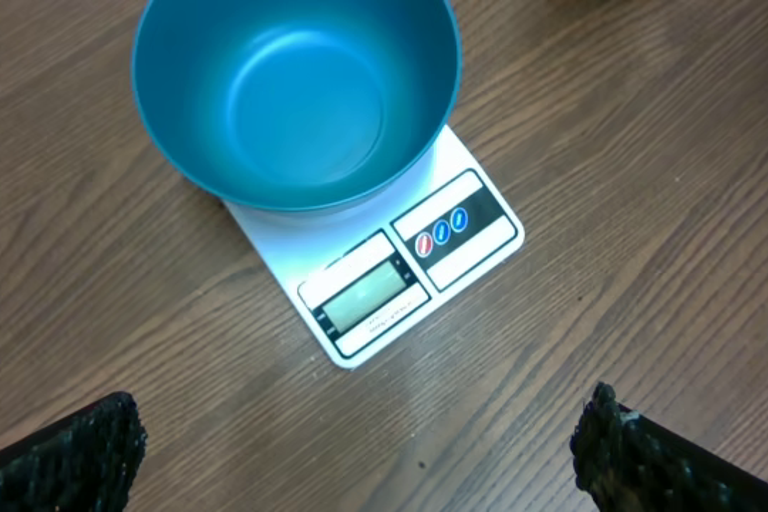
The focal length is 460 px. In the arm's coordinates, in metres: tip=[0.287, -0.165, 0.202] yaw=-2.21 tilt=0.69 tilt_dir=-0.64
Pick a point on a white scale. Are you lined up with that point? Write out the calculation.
White scale: pixel (370, 262)
Spot straight below the gripper: (363, 383)
Gap right in the image ≈ 0.003 m
Gap up in the image ≈ 0.076 m
Image right, in the arm's axes = (cos(yaw), sin(yaw)) = (cos(-2.21), sin(-2.21)) = (-0.597, -0.803)
Image up, in the arm's axes = (-sin(yaw), cos(yaw)) = (0.803, -0.597)
Move = gap right × image right + gap up × image up = 0.003 × (-0.597, -0.803) + 0.076 × (0.803, -0.597) = (0.059, -0.048) m
Target = tip + move = (0.287, -0.165) + (0.059, -0.048) = (0.346, -0.213) m
Length of the move = √(0.059² + (-0.048)²) = 0.076 m
Lined up (within 0.02 m)? 0.076 ≥ 0.02, so no
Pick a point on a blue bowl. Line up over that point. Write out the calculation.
Blue bowl: pixel (297, 90)
Spot straight below the gripper: (363, 383)
Gap right in the image ≈ -0.045 m
Gap up in the image ≈ 0.183 m
Image right, in the arm's axes = (cos(yaw), sin(yaw)) = (cos(-2.21), sin(-2.21)) = (-0.597, -0.803)
Image up, in the arm's axes = (-sin(yaw), cos(yaw)) = (0.803, -0.597)
Move = gap right × image right + gap up × image up = -0.045 × (-0.597, -0.803) + 0.183 × (0.803, -0.597) = (0.174, -0.073) m
Target = tip + move = (0.287, -0.165) + (0.174, -0.073) = (0.461, -0.238) m
Length of the move = √(0.174² + (-0.073)²) = 0.189 m
Lined up already (within 0.02 m)? 0.189 ≥ 0.02, so no
